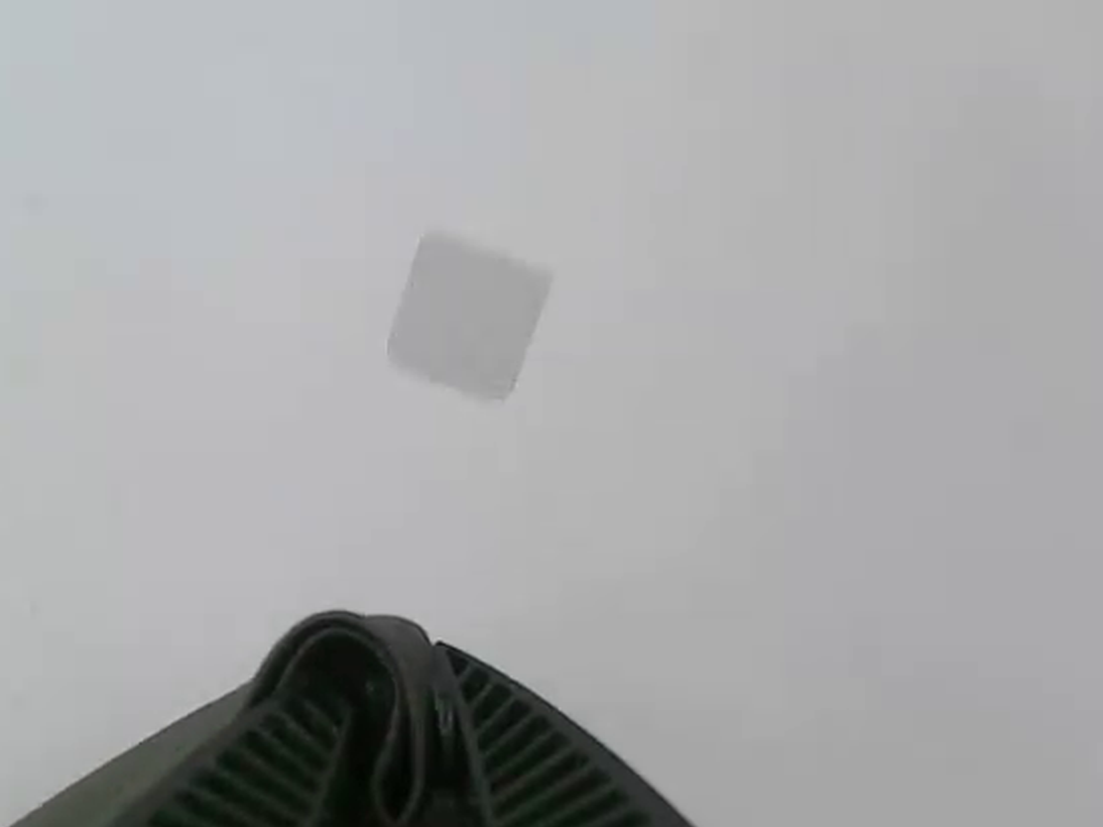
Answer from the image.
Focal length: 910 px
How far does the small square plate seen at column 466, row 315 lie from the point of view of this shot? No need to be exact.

39 centimetres

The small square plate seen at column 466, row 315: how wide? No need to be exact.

6 centimetres

